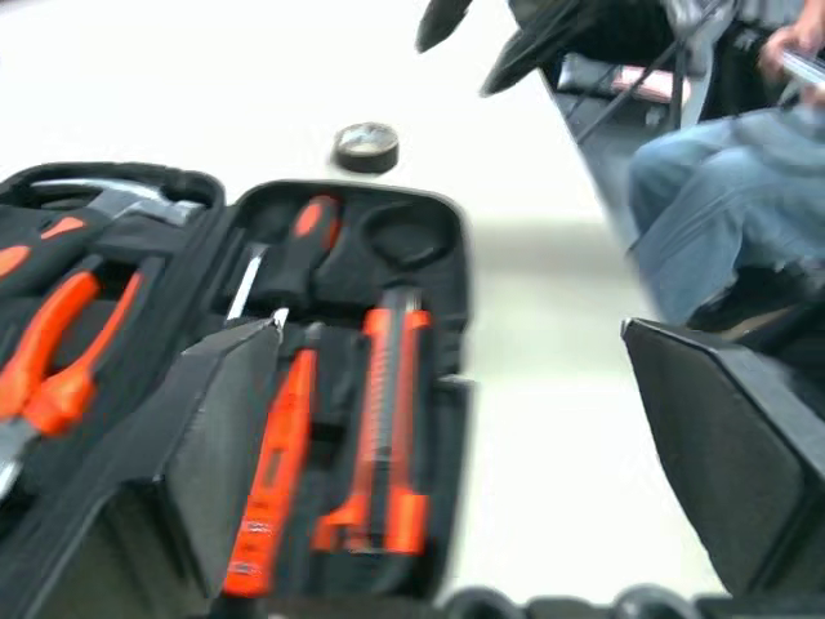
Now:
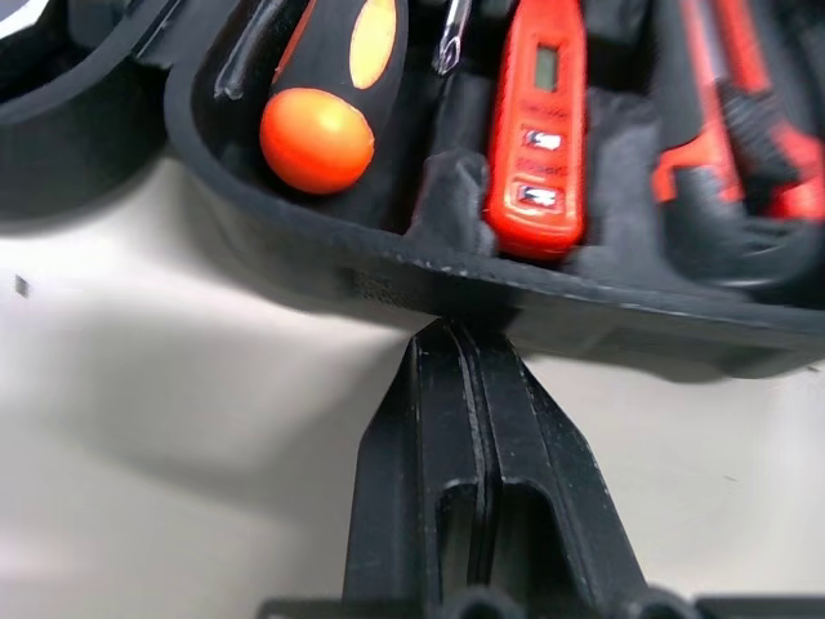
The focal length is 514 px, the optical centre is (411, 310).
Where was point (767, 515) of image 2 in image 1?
out of view
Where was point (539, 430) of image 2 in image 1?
on the gripper
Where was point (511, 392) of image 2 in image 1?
on the gripper
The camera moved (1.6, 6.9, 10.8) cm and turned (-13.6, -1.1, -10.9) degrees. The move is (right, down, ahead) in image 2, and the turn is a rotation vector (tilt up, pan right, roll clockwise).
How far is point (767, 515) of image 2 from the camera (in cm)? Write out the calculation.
Same point in image 1: out of view, so can't triangulate
Depth ~ 9.3 cm
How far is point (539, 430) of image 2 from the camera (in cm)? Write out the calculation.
Same point in image 1: it moves with the camera, so can't triangulate
Depth ~ 6.5 cm
